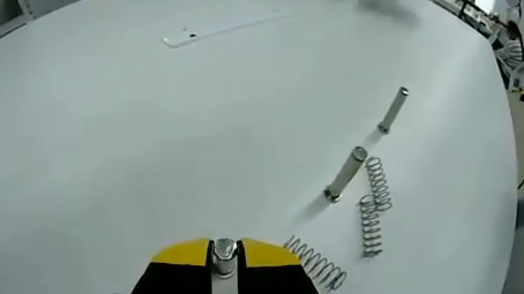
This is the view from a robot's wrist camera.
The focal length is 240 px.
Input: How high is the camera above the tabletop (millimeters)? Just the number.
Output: 176
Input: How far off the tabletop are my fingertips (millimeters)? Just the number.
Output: 52
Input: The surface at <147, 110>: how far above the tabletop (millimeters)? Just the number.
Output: 0
